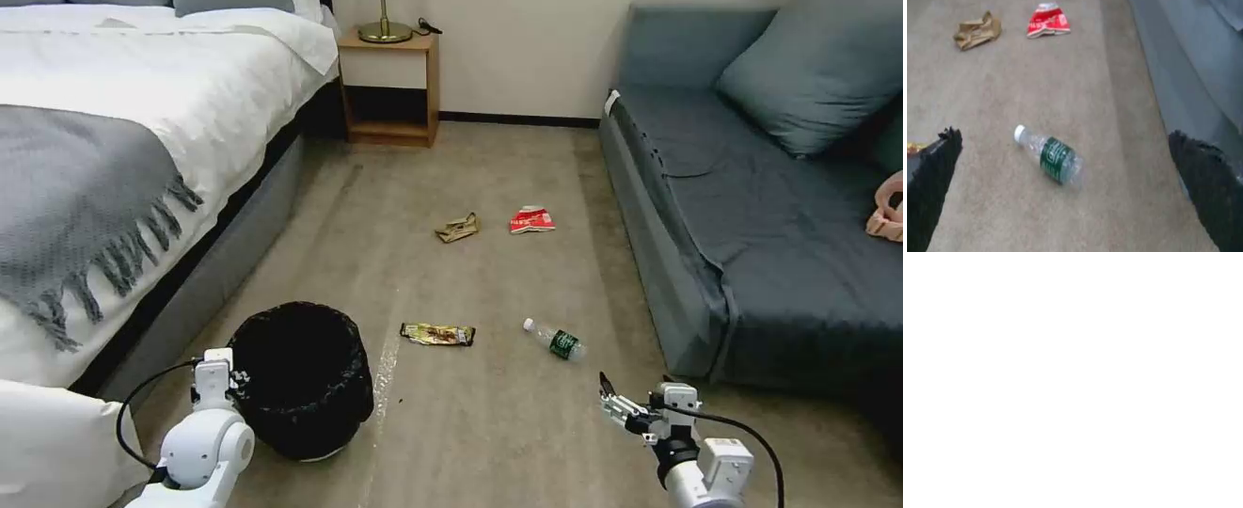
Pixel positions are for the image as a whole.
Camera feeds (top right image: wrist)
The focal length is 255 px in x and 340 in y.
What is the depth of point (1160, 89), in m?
0.683
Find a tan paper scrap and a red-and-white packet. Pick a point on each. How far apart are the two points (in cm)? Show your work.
Tan paper scrap: pixel (976, 32), depth ≈ 92.6 cm
Red-and-white packet: pixel (1048, 20), depth ≈ 98.0 cm
Difference across the image ≈ 26.9 cm
Depth difference = 98.0 - 92.6 = 5.4 cm
Distance = √(difference across the image² + depth difference²) = √(26.9² + 5.4²) = 27.4 cm
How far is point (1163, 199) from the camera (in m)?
0.534
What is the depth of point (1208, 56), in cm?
41.6
